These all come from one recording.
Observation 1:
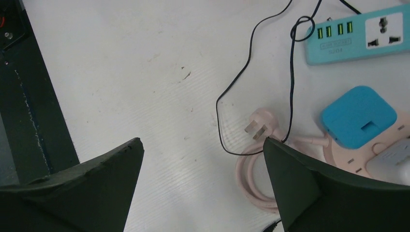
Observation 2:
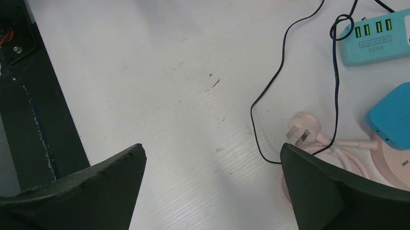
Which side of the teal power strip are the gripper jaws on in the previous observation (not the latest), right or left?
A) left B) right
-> A
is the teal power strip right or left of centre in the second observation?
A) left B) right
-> B
